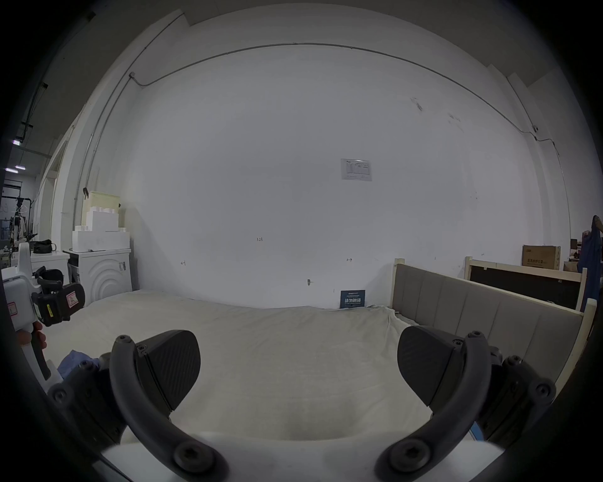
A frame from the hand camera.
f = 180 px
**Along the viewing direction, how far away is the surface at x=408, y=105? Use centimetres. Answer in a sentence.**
In camera coordinates, the surface at x=408, y=105 has a depth of 115.1cm.

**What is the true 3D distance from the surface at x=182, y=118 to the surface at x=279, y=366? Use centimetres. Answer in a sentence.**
The 3D distance between the surface at x=182, y=118 and the surface at x=279, y=366 comes to 207.0cm.

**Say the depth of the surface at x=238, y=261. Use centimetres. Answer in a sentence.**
The distance from the camera to the surface at x=238, y=261 is 119.4cm.

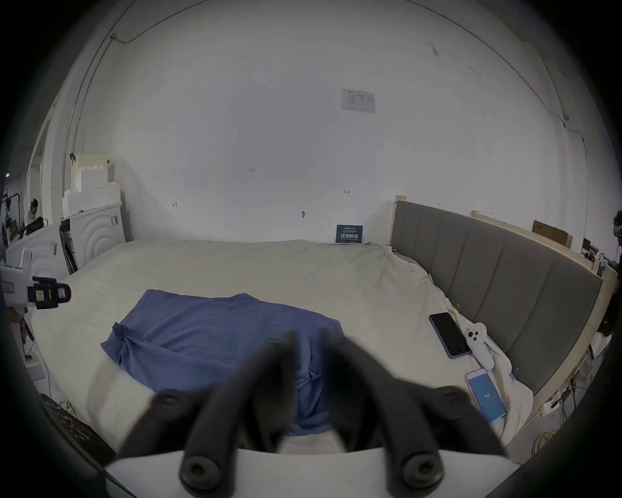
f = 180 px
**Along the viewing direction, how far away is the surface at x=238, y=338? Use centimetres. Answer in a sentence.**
In camera coordinates, the surface at x=238, y=338 has a depth of 38.9cm.

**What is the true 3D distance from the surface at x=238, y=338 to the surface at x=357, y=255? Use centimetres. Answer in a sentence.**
The 3D distance between the surface at x=238, y=338 and the surface at x=357, y=255 comes to 71.7cm.

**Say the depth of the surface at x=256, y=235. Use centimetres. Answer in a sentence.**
The distance from the camera to the surface at x=256, y=235 is 121.1cm.

